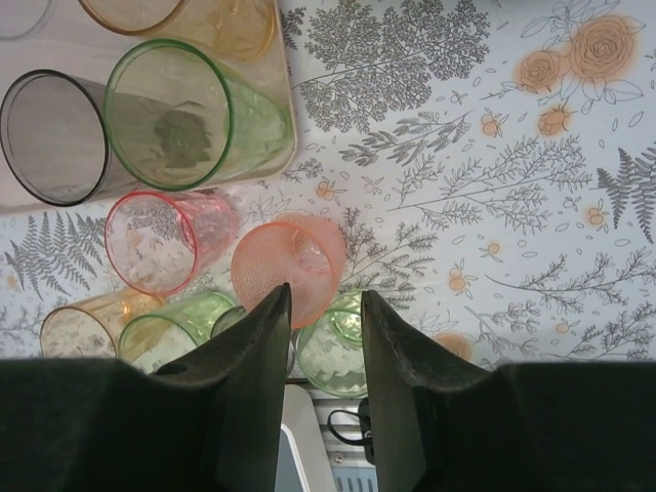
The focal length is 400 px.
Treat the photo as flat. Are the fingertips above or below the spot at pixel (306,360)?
above
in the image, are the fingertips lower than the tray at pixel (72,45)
yes
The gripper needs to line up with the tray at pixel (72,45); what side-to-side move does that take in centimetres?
24.9 left
